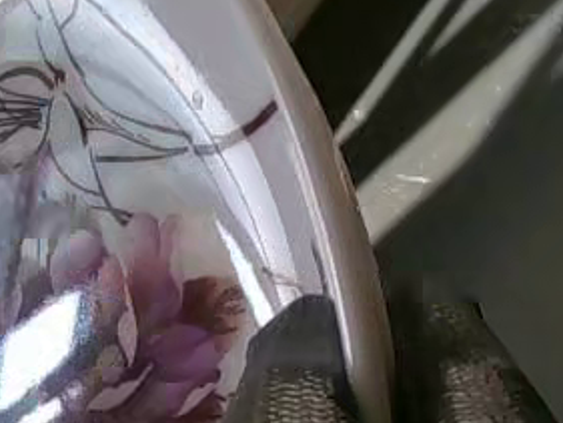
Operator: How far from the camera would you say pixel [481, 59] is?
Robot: ~29.4 cm
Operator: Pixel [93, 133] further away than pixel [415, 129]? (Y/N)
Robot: N
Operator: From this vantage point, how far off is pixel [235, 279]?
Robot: ~11.7 cm
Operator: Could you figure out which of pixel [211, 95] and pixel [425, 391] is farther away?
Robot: Pixel [211, 95]
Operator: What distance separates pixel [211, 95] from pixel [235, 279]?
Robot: ~2.6 cm
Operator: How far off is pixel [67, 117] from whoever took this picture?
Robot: ~14.2 cm
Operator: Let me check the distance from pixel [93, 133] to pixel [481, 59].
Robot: ~19.2 cm
